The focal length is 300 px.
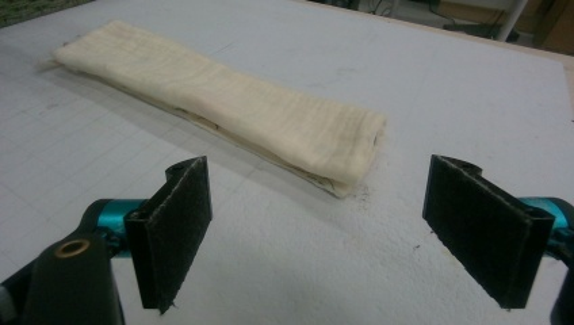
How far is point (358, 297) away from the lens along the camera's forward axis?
14.1 cm

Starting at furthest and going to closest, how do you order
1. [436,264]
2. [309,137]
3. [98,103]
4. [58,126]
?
[98,103]
[58,126]
[309,137]
[436,264]

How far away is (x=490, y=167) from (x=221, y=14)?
1.191 ft

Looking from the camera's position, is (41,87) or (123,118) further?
(41,87)

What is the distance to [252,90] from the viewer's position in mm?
235

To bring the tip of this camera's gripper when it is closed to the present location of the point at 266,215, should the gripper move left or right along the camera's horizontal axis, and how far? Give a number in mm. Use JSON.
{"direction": "left", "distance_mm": 21}

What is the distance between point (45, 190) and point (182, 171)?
15.5 cm

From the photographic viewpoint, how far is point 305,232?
165mm

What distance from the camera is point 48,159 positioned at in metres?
0.200

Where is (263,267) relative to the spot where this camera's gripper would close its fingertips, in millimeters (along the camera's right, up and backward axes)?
(-21, -48, -38)

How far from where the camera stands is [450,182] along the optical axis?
8.9cm

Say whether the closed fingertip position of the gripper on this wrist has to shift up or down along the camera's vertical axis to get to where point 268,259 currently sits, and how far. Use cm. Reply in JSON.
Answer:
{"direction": "down", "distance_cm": 4.4}

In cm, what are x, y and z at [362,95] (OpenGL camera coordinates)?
(6.8, 6.0, -26.3)

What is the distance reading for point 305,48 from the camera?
327 mm

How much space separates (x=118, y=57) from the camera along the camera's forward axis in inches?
10.44

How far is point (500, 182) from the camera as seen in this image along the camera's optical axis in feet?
0.639

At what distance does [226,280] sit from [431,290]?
3.98 inches

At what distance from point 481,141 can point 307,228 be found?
15.7cm

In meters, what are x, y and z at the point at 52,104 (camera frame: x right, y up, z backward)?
(-0.196, 0.048, -0.244)

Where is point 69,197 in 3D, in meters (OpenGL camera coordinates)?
(-0.133, -0.021, -0.179)

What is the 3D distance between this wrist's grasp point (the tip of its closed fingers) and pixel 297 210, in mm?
67

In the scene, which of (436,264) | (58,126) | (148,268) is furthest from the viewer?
(58,126)

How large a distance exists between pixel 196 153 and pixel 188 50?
0.394ft

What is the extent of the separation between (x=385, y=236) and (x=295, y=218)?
0.168 feet

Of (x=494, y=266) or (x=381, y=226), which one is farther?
(x=381, y=226)

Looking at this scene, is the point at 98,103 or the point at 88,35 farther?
the point at 88,35

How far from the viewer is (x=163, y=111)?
0.240 meters
